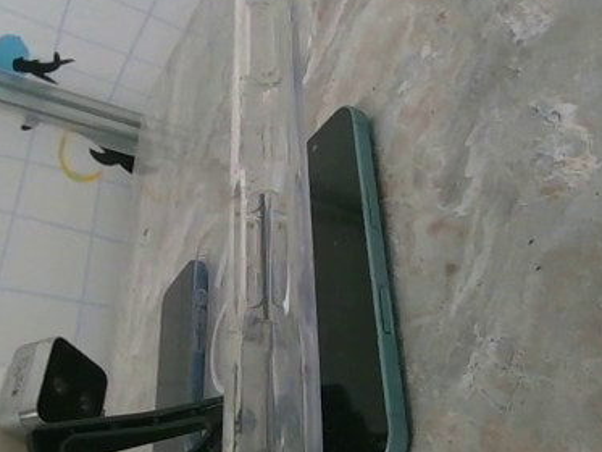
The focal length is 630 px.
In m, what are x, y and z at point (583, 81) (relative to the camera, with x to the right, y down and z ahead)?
(0.073, -0.037, 0.169)

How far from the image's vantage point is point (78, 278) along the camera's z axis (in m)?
0.731

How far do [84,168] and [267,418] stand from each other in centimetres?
76.8

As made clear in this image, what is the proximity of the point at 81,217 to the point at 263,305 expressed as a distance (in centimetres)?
73.1

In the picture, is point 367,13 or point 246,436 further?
point 367,13

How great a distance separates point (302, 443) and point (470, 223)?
0.433 ft

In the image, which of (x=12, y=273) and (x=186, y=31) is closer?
(x=186, y=31)

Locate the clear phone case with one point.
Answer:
(270,196)

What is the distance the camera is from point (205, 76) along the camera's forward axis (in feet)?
1.749

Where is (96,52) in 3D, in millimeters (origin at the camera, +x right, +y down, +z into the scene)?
(-234, -197, 716)

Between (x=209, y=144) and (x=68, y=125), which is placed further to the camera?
(x=68, y=125)

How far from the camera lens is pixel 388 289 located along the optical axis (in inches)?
8.60

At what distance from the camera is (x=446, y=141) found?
21.4 cm

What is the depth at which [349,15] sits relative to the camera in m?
0.306

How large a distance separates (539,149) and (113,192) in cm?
68.9

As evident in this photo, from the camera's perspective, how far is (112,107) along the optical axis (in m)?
0.806

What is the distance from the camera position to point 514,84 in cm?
19.2

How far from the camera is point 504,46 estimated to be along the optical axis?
201mm
